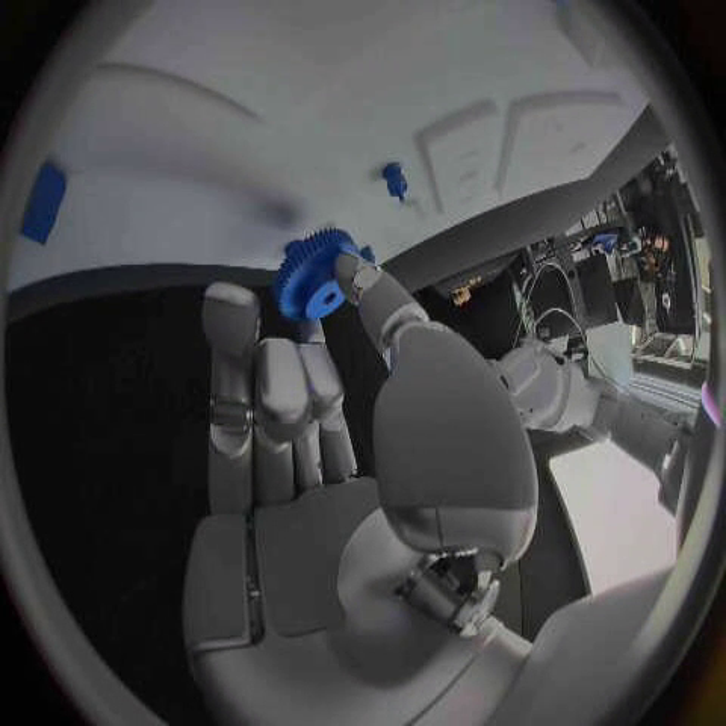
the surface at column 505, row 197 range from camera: 17.6 centimetres
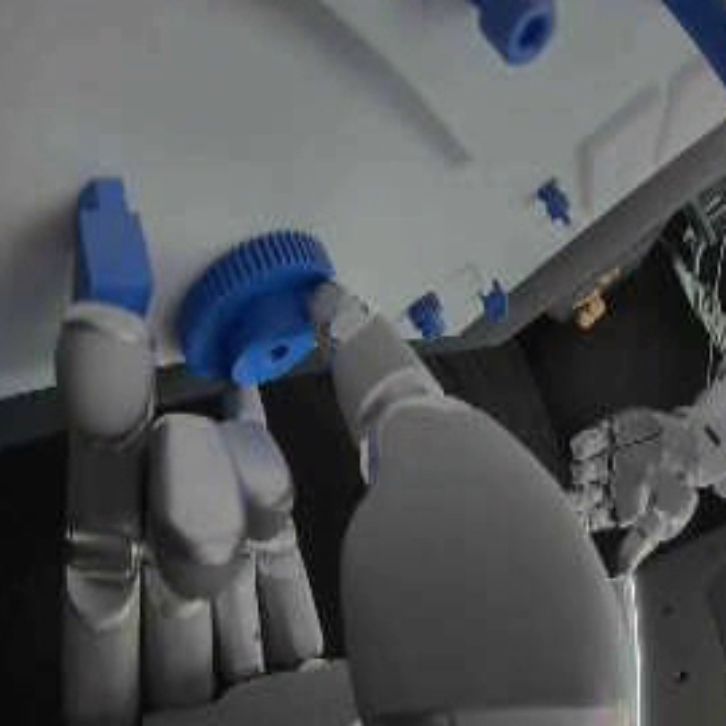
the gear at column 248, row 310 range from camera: 11.3 centimetres
